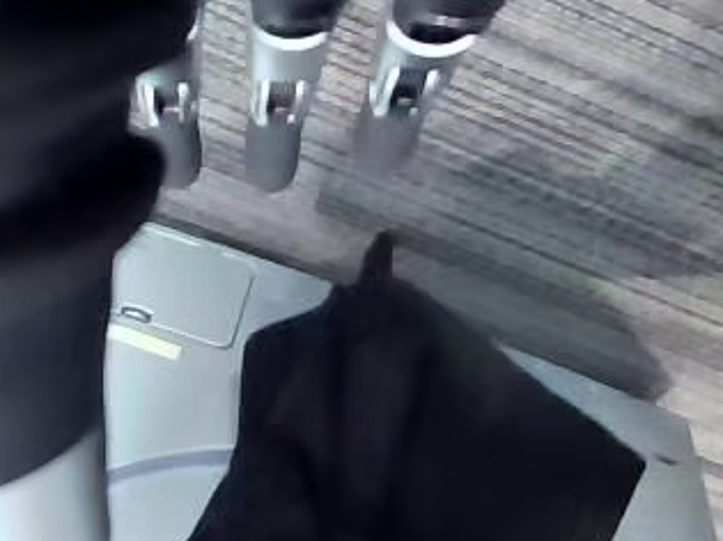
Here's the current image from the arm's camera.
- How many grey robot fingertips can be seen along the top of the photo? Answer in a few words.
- Three fingertips
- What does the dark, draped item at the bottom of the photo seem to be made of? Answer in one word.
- Fabric
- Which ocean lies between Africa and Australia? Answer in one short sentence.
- The Indian Ocean lies between Africa and Australia.
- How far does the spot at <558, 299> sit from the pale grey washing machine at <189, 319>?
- 30.0 cm
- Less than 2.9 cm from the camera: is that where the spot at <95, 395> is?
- no
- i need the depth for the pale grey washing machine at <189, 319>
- 47.4 cm
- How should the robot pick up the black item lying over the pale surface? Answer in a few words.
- Pinch a raised fold gently
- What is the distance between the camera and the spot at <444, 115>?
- 48.3 cm
